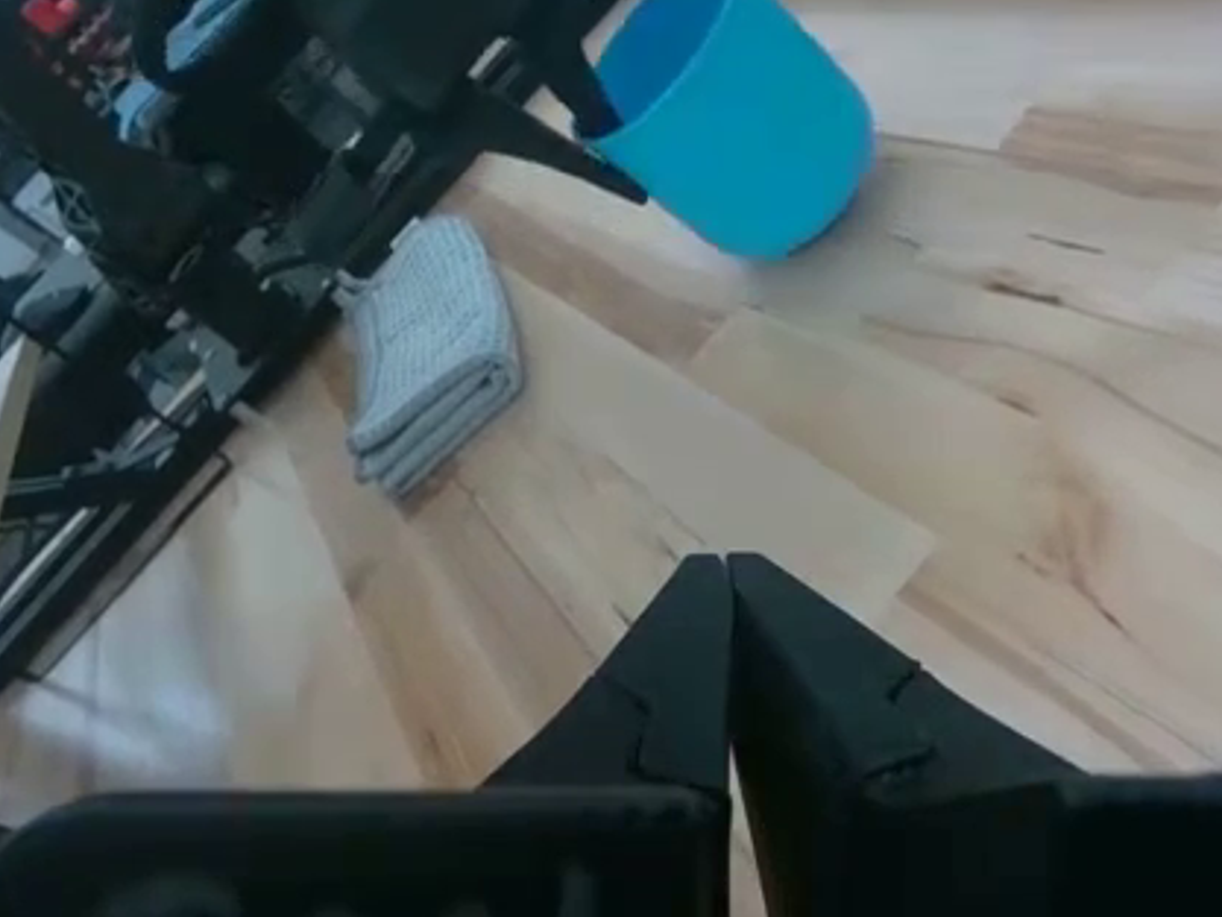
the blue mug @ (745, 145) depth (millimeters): 334
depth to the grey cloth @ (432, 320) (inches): 20.9
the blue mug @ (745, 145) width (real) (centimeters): 7.7
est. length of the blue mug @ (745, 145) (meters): 0.112
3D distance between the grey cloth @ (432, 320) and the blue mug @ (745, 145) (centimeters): 25.0
